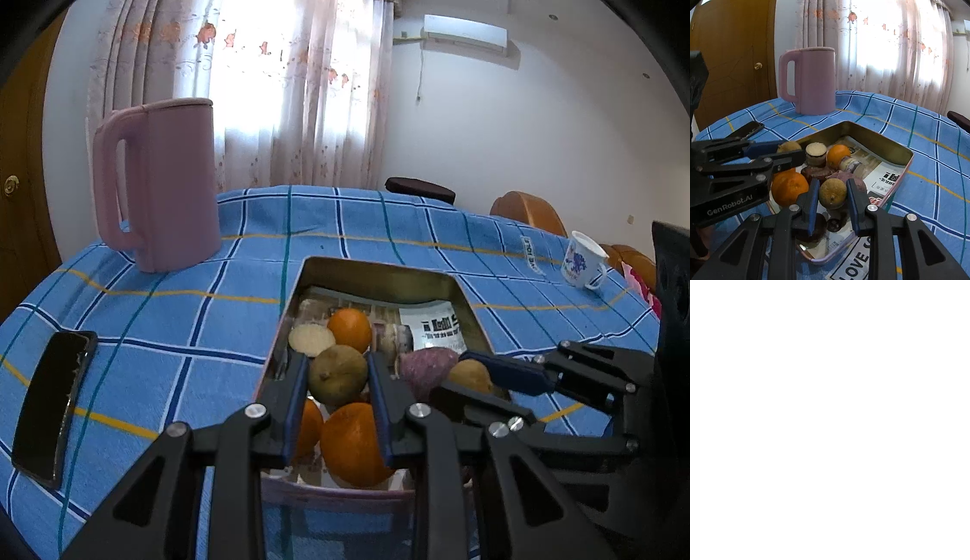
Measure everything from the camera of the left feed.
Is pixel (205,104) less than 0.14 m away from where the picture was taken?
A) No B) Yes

A)

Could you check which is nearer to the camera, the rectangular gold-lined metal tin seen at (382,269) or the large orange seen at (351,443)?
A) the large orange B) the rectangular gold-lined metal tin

A)

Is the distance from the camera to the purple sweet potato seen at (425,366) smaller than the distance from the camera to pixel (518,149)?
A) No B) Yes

B)

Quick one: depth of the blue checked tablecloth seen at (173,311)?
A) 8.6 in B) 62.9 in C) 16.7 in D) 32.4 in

A)

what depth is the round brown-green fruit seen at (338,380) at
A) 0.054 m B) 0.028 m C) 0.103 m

C)

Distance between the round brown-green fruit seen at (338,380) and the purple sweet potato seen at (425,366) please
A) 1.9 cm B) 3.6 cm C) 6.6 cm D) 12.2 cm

C)

